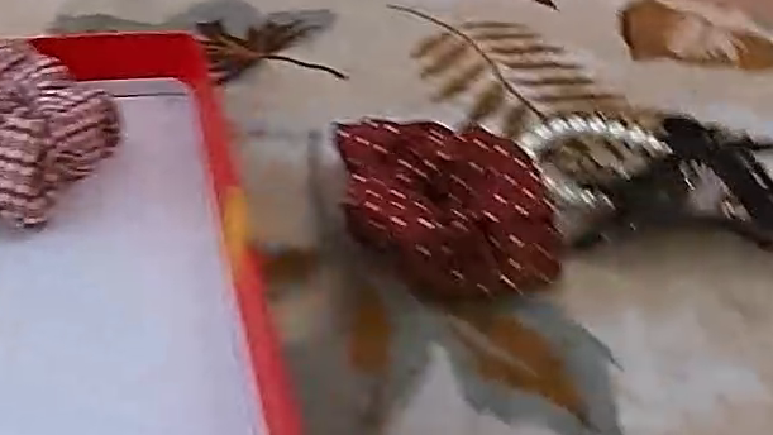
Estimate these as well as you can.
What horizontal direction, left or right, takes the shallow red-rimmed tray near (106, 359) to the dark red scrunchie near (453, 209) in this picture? right
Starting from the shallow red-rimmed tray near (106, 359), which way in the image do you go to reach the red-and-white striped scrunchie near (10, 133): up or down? up
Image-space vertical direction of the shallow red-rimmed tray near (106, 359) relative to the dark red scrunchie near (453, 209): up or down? down
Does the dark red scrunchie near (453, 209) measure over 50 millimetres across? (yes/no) yes
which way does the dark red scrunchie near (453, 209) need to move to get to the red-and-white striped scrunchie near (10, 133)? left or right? left
